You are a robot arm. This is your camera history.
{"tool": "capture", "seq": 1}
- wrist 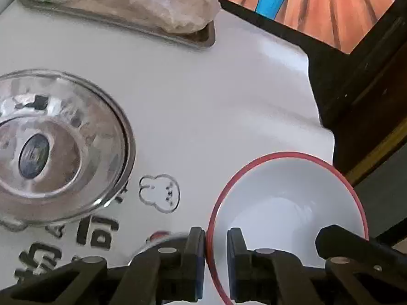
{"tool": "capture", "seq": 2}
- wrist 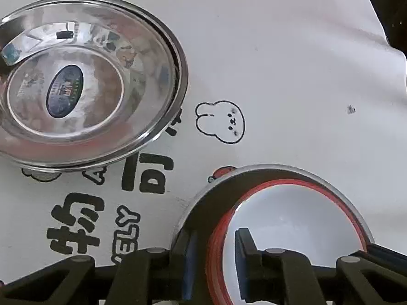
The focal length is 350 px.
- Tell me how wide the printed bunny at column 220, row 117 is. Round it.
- About 4 centimeters
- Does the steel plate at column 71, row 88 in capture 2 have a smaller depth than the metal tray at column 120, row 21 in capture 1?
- Yes
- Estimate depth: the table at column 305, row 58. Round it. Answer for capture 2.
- About 34 centimeters
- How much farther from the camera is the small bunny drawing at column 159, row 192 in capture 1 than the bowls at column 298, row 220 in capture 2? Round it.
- 14 centimeters
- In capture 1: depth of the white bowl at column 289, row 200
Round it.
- About 18 centimeters
